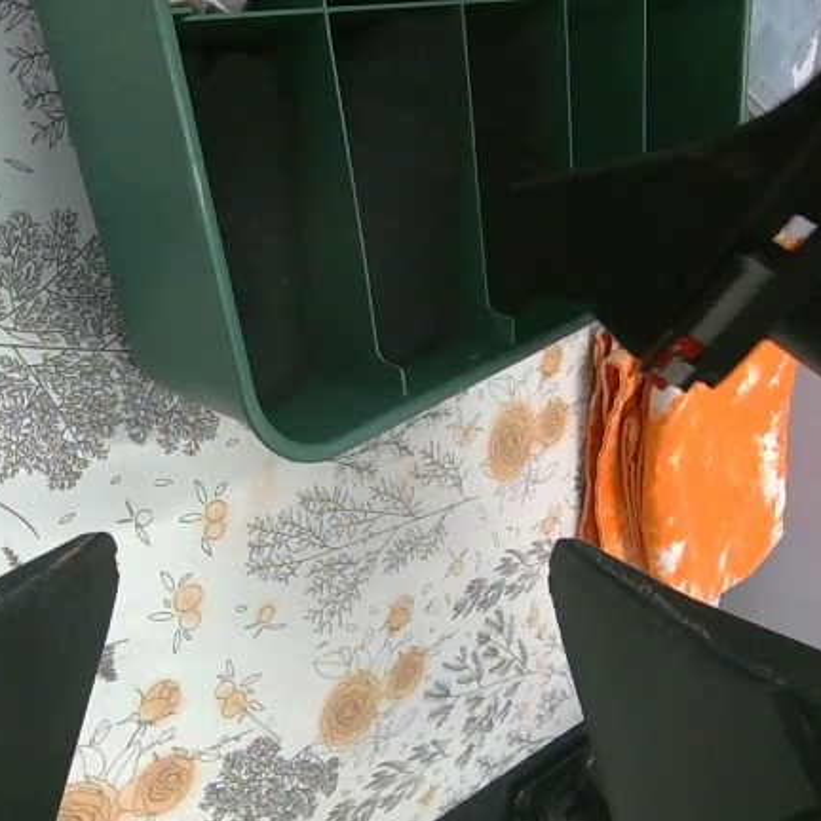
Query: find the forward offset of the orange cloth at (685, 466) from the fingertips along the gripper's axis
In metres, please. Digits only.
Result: 0.226
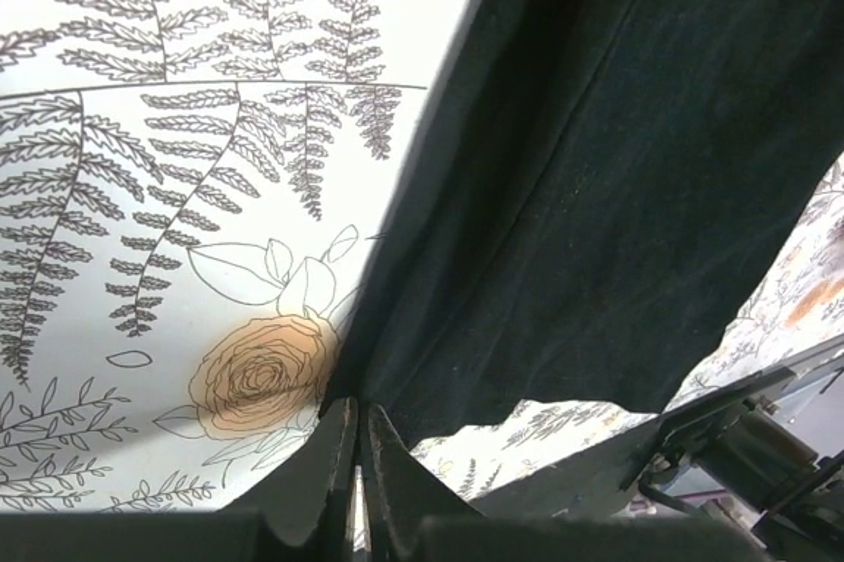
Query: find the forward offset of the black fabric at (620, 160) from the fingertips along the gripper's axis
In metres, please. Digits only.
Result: 0.061
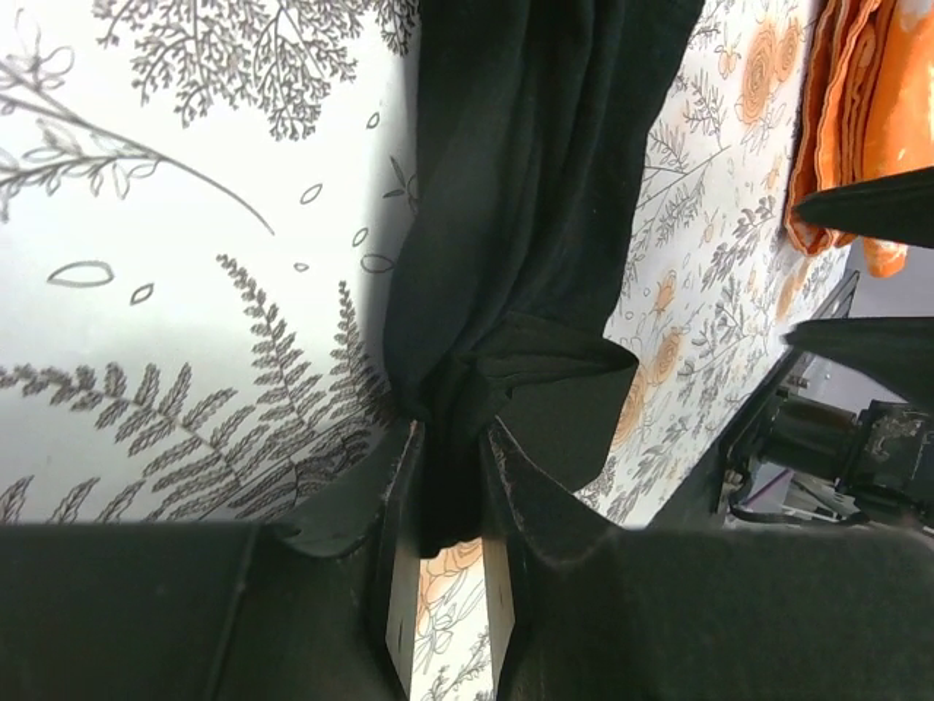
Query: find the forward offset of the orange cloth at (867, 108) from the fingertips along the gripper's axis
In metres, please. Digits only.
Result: 0.243
